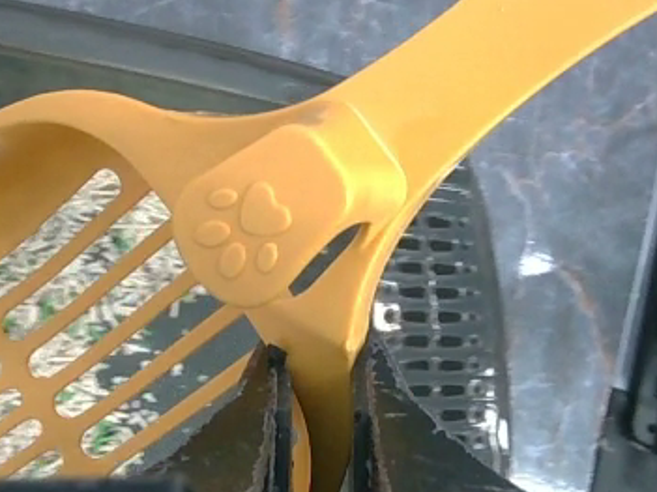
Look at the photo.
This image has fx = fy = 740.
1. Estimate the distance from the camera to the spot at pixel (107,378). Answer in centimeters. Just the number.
30.4
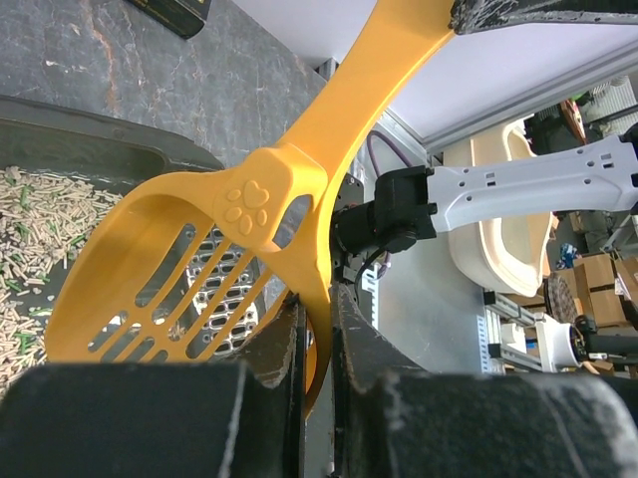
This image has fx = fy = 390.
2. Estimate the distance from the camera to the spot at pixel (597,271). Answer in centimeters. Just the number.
279.8
